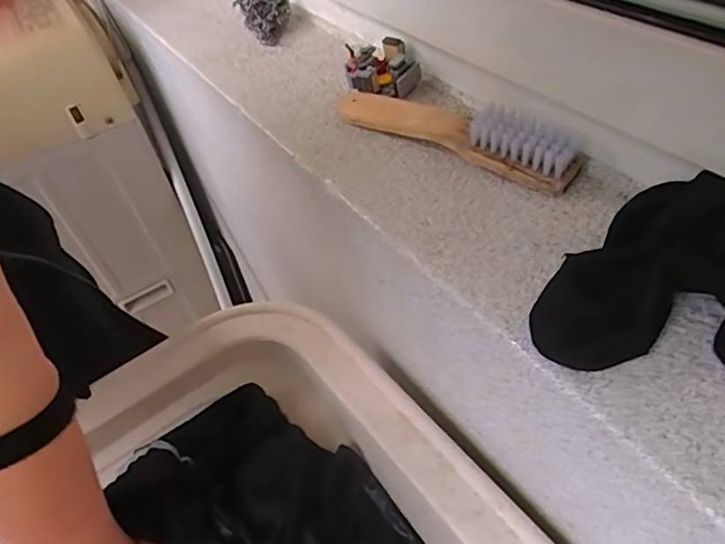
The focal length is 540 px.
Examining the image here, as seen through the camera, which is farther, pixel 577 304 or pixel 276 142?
pixel 276 142

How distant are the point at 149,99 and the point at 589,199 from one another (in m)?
0.70

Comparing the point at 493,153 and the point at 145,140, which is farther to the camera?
the point at 145,140

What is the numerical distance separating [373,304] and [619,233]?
0.725 feet

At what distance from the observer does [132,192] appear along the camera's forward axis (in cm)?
81.8

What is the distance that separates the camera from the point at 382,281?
41.3 centimetres

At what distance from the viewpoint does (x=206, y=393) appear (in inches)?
18.47

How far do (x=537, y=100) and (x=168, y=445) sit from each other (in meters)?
0.38

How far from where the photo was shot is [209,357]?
0.49 m

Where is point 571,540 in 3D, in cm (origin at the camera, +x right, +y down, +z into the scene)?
(13.6, 17.5, 34.8)

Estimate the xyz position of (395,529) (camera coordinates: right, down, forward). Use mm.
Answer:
(26, 204, 429)

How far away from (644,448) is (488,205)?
0.588ft

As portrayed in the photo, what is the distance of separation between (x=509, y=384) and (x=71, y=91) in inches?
26.26

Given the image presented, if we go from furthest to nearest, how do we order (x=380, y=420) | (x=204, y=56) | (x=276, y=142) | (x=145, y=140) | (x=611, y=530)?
(x=145, y=140) → (x=204, y=56) → (x=276, y=142) → (x=380, y=420) → (x=611, y=530)

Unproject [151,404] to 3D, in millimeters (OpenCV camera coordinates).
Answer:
(-177, 111, 458)

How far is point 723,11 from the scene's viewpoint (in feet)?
0.94

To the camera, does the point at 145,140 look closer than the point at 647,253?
No

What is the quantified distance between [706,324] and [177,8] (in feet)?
2.23

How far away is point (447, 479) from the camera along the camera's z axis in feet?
1.24

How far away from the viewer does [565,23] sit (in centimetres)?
31.5

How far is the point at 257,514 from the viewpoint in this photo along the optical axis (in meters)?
0.40

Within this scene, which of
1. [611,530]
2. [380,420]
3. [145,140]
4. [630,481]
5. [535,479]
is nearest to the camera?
[630,481]

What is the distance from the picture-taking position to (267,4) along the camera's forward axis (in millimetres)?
574
